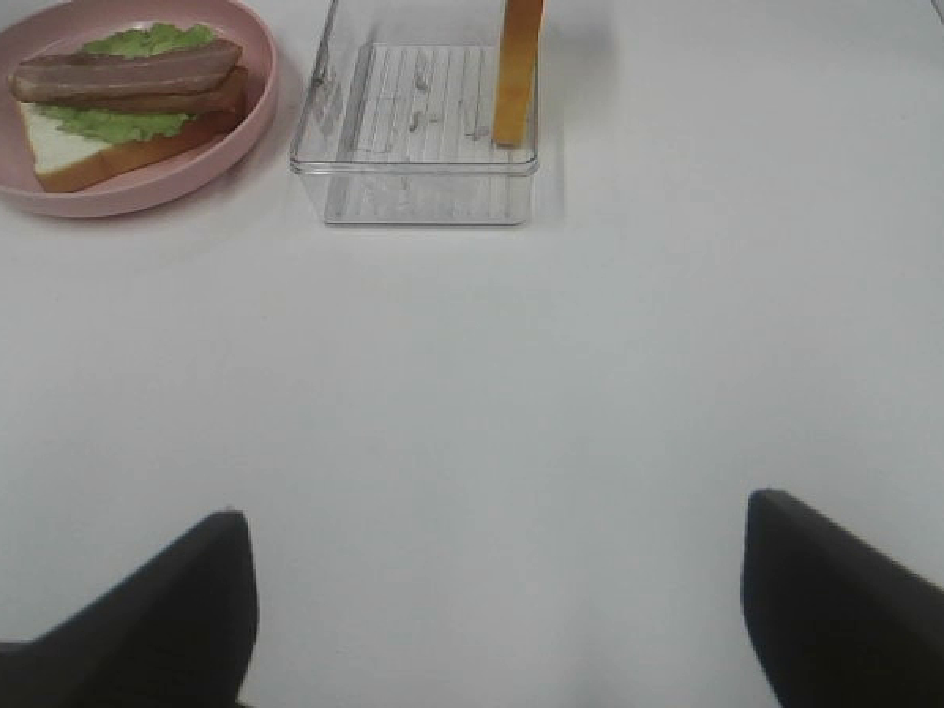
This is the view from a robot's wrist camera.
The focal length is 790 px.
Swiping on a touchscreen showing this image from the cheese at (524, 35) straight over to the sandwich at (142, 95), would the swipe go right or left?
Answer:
left
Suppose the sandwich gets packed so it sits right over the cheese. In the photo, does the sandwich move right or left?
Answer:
right
